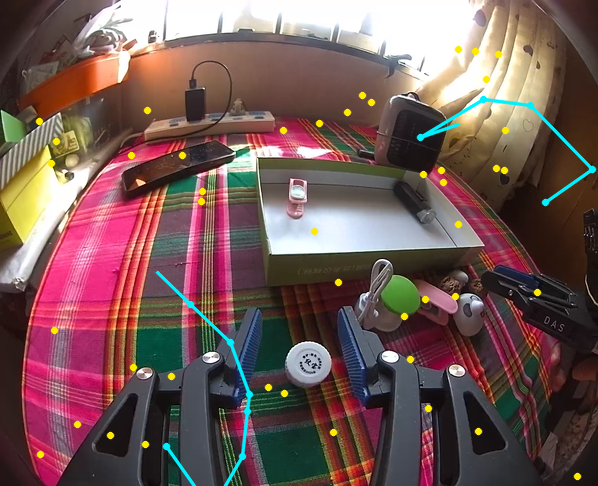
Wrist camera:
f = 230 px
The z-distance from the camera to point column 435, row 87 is 40.9 centimetres.
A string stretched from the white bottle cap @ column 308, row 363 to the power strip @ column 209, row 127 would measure 40.7 centimetres.
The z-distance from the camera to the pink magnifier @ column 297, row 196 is 21.5 centimetres.
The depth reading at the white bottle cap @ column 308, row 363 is 12.1 centimetres.
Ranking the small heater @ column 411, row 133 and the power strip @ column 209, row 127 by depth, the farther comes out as the power strip.
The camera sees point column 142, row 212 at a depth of 20.7 centimetres.
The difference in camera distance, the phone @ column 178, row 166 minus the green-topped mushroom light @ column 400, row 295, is 10.5 centimetres.
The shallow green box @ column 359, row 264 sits 16.9 centimetres from the camera.
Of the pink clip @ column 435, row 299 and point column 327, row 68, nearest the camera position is the pink clip @ column 435, row 299.
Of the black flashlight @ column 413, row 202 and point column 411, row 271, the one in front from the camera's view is point column 411, row 271.
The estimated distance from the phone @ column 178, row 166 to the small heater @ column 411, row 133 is 34.4 centimetres.
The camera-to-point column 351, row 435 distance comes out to 10.8 centimetres.
